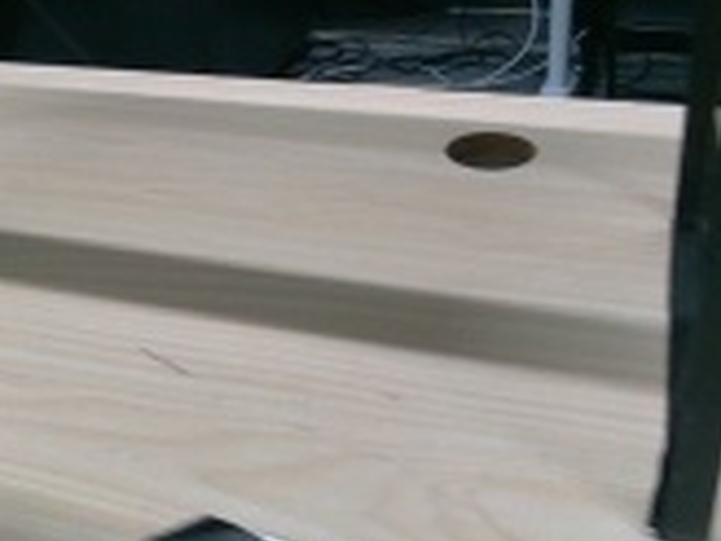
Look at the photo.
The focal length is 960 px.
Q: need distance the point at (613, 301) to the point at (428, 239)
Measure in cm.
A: Somewhere around 9.1 cm.
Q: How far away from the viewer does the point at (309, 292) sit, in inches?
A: Maybe 16.5 in.
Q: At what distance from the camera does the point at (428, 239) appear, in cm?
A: Estimated at 45.4 cm.
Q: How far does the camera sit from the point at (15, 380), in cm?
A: Looks like 37.0 cm.
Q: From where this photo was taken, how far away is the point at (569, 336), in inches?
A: Looks like 15.3 in.
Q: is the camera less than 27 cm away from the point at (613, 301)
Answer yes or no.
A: no
